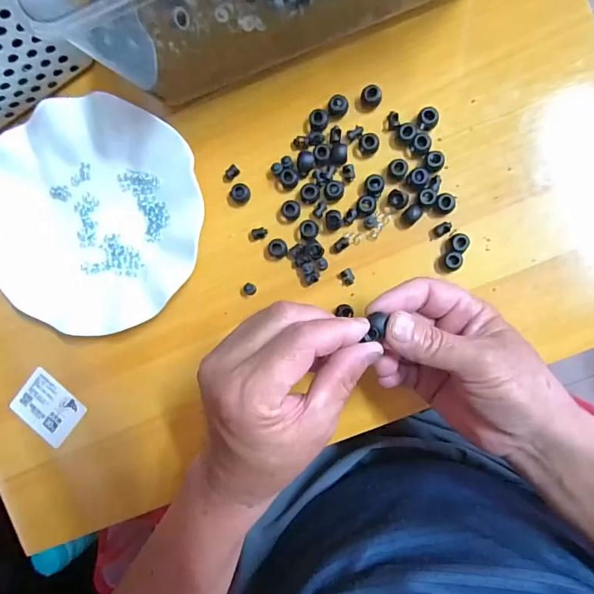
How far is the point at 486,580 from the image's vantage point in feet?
0.801

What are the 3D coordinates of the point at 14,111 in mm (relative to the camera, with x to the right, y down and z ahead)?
(-232, -149, 378)

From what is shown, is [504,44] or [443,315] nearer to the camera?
[443,315]

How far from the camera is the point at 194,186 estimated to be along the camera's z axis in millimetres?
347

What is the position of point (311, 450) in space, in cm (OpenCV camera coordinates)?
(0.8, 8.6, 23.2)

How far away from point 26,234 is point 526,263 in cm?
40.3

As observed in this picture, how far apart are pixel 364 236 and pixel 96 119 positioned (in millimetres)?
233

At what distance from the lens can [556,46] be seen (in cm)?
33.8

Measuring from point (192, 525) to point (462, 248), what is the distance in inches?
10.62

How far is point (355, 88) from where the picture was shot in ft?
1.171

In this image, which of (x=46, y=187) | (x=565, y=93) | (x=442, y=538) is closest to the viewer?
(x=442, y=538)

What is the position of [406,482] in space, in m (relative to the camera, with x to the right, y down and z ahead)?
(0.089, 0.152, 0.338)

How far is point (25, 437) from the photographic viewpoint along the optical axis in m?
0.378

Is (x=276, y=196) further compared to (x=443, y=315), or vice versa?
(x=276, y=196)

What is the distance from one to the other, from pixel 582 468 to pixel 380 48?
0.325m

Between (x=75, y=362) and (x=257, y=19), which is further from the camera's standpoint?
(x=75, y=362)

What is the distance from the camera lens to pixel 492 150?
1.128ft

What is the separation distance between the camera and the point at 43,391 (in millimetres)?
381

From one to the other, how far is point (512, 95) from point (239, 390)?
301 millimetres

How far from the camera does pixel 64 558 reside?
2.249ft

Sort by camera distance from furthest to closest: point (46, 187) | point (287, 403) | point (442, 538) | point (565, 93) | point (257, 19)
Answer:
point (46, 187) > point (565, 93) > point (257, 19) > point (442, 538) > point (287, 403)

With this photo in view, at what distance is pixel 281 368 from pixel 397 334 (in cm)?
7.6

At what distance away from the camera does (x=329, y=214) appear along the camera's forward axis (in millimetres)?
349
